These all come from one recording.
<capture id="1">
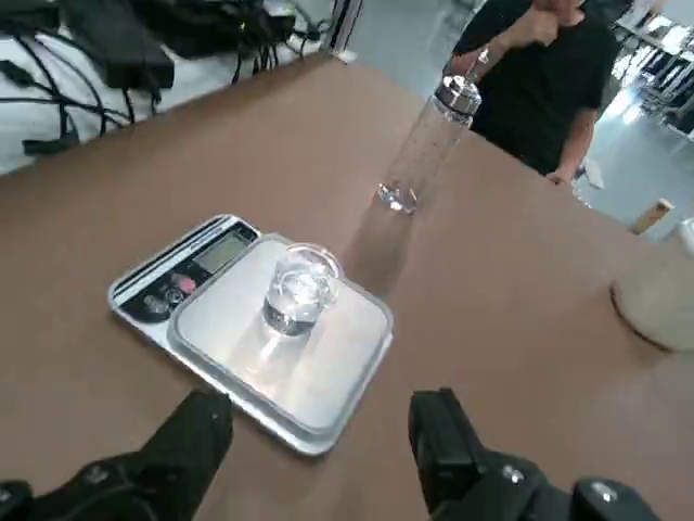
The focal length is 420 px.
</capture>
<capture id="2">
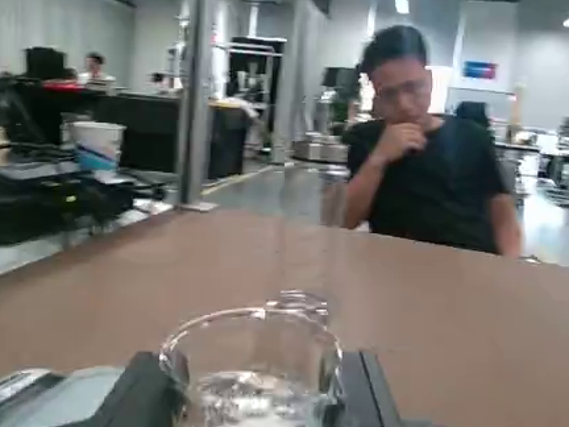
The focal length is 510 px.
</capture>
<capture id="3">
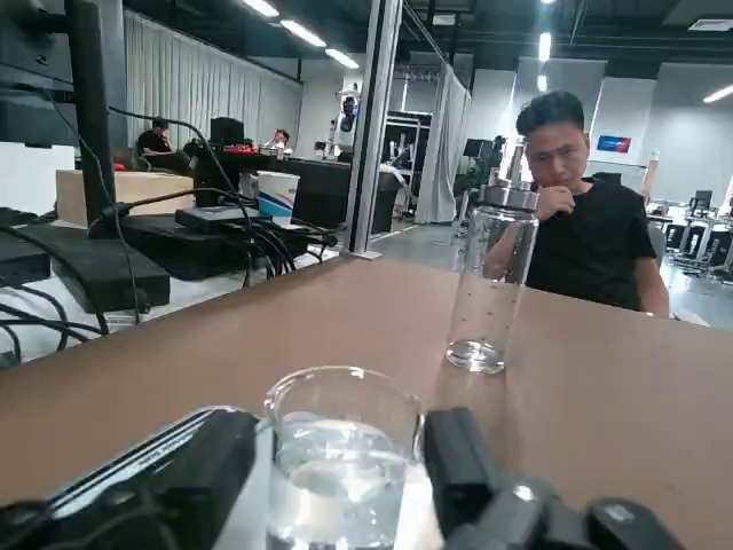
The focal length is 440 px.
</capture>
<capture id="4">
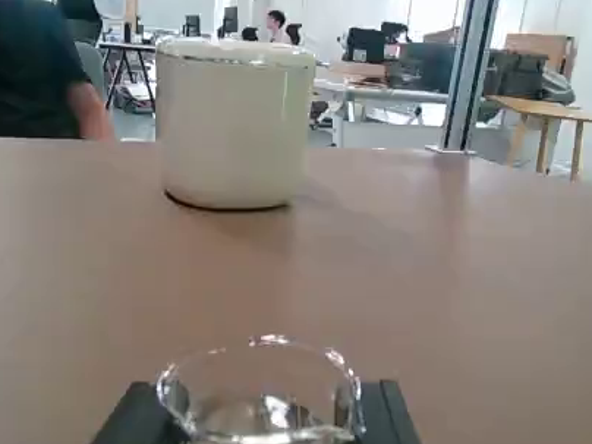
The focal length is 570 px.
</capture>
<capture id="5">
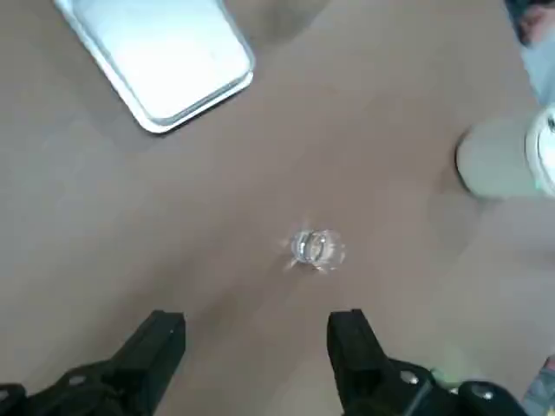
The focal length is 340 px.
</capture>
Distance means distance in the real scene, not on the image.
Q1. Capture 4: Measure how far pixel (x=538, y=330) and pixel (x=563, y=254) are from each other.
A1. roughly 169 millimeters

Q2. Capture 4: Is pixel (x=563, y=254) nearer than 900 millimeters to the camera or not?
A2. yes

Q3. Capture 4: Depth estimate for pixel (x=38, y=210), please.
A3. roughly 442 millimeters

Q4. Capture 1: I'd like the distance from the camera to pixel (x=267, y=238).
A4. roughly 387 millimeters

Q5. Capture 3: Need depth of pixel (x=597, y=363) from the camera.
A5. roughly 458 millimeters

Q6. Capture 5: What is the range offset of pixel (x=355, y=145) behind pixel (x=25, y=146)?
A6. roughly 182 millimeters

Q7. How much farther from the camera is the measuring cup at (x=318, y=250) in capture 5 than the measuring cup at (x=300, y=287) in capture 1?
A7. 136 millimeters

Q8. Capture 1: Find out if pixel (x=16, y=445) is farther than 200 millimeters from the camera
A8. yes

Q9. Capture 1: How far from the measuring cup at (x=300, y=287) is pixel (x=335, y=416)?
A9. roughly 98 millimeters

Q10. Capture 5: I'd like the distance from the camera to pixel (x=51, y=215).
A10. roughly 337 millimeters

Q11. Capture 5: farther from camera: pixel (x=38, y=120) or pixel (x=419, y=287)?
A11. pixel (x=419, y=287)

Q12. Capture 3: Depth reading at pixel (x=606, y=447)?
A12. roughly 309 millimeters

